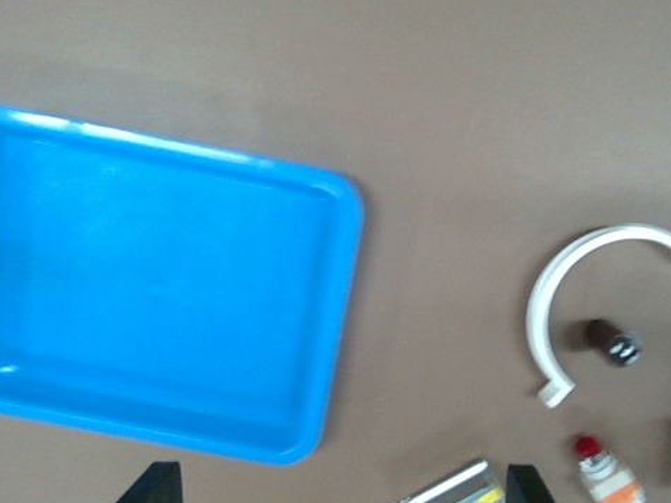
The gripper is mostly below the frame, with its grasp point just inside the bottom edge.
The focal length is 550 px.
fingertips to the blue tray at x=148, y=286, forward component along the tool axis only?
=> Roughly 325 mm
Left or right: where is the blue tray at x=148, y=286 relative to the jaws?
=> Left
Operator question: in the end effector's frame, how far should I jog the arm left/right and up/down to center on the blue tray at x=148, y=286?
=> Left: 193 mm / up: 34 mm
